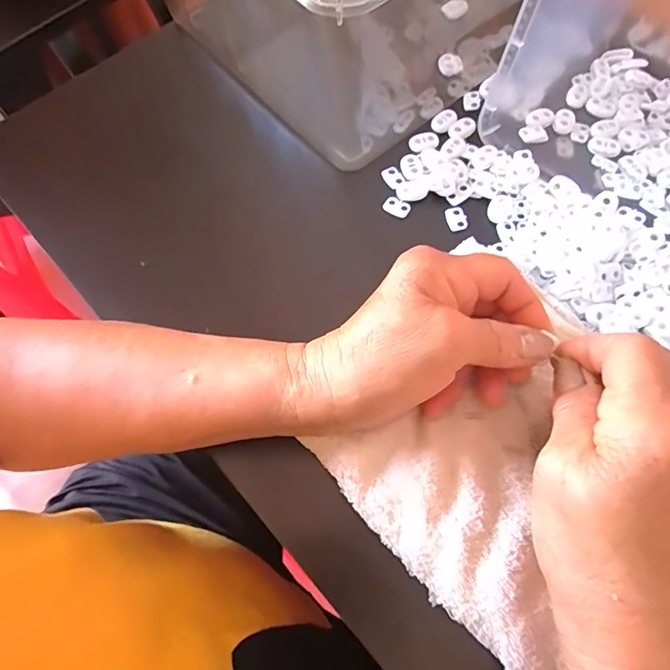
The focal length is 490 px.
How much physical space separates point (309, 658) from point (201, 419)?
16.5 cm

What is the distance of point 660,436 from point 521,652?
12.6 centimetres

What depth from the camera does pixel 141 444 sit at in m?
0.261

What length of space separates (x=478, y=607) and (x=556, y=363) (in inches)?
4.87

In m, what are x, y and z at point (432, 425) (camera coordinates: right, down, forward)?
(0.053, 0.050, 0.266)

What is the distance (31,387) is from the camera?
24.5cm

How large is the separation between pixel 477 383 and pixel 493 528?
0.245 ft

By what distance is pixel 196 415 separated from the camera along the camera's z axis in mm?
239

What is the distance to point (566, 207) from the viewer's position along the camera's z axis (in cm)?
33.5

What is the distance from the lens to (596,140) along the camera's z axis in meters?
0.356

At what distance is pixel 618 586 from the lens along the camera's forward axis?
0.173m

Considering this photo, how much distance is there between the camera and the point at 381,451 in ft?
0.869

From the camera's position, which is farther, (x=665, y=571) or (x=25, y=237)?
(x=25, y=237)

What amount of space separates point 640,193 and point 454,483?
0.240 m

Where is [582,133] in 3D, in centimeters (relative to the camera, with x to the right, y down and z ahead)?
(18.4, -14.9, 36.1)

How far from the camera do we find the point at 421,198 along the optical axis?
35.2 cm

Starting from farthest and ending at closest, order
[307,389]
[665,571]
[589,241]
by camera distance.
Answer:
[589,241], [307,389], [665,571]

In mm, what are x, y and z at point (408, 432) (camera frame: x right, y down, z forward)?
(40, 53, 267)

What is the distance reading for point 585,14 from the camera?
0.362 metres

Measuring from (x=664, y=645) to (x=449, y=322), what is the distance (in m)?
0.138

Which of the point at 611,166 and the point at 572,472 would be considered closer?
the point at 572,472

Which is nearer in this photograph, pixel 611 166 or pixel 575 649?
pixel 575 649

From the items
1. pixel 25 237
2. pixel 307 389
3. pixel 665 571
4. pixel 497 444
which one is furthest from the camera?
pixel 25 237
